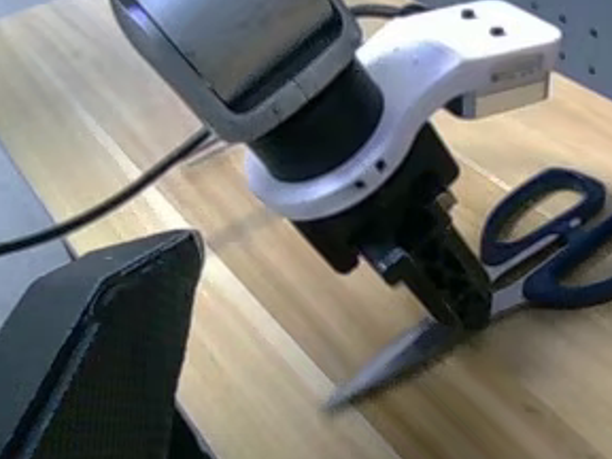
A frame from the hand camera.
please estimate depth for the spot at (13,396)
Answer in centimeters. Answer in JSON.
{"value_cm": 6.9}
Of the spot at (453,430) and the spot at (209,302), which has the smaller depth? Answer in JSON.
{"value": "spot at (453,430)"}
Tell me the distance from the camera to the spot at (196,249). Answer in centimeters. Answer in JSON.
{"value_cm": 10.5}
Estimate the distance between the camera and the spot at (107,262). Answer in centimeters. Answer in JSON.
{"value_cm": 8.9}
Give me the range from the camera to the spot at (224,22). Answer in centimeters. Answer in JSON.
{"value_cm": 25.3}
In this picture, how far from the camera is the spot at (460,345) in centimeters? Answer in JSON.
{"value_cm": 34.6}
